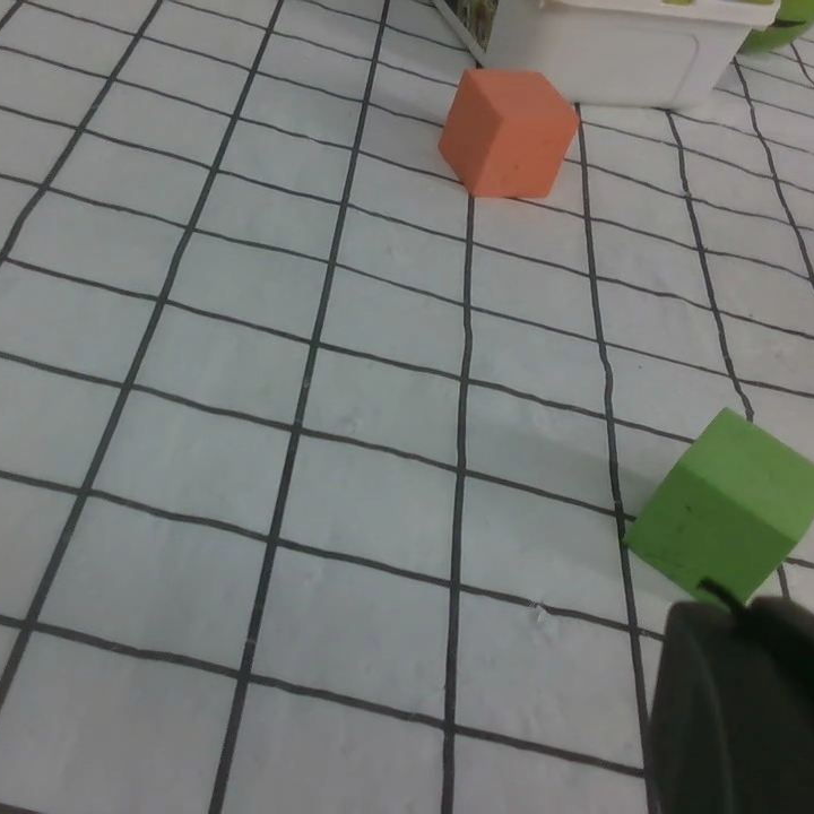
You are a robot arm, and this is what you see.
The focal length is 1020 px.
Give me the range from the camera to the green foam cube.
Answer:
26 centimetres
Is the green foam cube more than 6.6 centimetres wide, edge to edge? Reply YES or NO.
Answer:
NO
